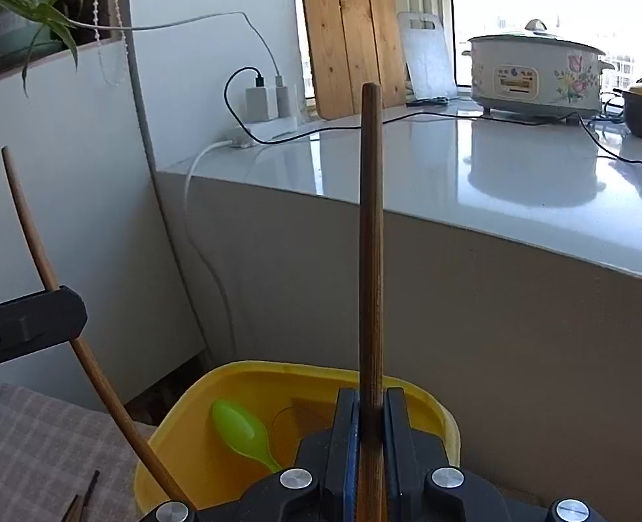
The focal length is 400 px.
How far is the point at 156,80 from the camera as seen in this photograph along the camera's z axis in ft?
1.570

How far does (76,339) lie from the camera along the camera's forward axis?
5.09 inches

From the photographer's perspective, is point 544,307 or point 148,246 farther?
point 148,246

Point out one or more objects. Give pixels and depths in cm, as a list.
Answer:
- tub [208, 398]: 20.8 cm
- chopstick [369, 254]: 11.0 cm

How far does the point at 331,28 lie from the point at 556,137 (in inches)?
16.89

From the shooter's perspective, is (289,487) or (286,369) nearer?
(289,487)

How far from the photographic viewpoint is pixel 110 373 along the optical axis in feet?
1.779

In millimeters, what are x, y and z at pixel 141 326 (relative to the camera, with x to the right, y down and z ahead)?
(-278, 94, 571)

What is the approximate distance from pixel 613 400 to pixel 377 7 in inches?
31.41

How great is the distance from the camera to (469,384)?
10.61 inches

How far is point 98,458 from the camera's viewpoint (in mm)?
319

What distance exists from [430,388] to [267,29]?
22.77 inches

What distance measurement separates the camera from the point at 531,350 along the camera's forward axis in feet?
0.730

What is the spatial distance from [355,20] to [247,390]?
70.9 cm

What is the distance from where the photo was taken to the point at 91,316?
50.6 centimetres

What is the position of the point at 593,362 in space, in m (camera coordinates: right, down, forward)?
(0.159, 0.057, 0.192)

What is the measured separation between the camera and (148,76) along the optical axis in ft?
1.534

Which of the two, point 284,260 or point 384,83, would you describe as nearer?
point 284,260
